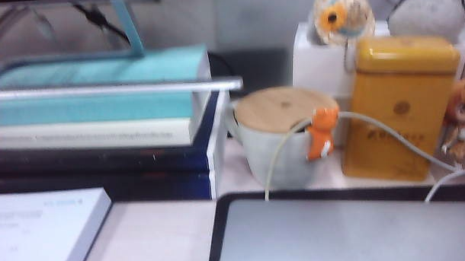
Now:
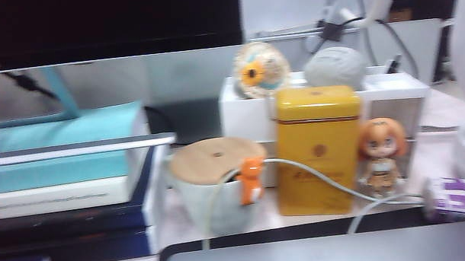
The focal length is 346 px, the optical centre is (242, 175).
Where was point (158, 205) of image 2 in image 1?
[218, 151]
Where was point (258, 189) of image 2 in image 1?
[328, 144]
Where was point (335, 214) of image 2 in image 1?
[406, 181]
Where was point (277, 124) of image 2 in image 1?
[354, 76]
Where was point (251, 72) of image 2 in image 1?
[331, 16]
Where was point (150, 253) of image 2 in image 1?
[209, 198]
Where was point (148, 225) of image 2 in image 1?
[208, 169]
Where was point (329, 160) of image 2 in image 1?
[410, 121]
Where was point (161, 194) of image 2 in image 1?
[222, 142]
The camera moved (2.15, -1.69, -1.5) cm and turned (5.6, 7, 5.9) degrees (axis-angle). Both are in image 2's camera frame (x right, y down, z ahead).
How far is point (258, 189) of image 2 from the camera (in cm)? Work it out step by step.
Same point in image 1: (328, 144)
Lens distortion: small
With the camera's turn undone = (328, 144) rotated by (-5.6, -7, -5.9) degrees = (282, 172)
Disparity in x = 282 − 258 = 24 px
Pixels from centre = 282 − 242 = 40 px
Depth = (focal length × move right − pixels from centre × move ahead) / disparity = (346 × 2.15 − 40 × (-1.5)) / 24 = (743.9 − (-60)) / 24 = 803.9 / 24 = 33.5 cm
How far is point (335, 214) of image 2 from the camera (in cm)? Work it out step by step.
Same point in image 1: (406, 181)
Lens distortion: small
With the camera's turn undone = (406, 181) rotated by (-5.6, -7, -5.9) degrees = (359, 200)
Disparity in x = 359 − 335 = 24 px
Pixels from centre = 359 − 242 = 117 px
Depth = (focal length × move right − pixels from centre × move ahead) / disparity = (346 × 2.15 − 117 × (-1.5)) / 24 = (743.9 − (-175.5)) / 24 = 919.4 / 24 = 38.3 cm
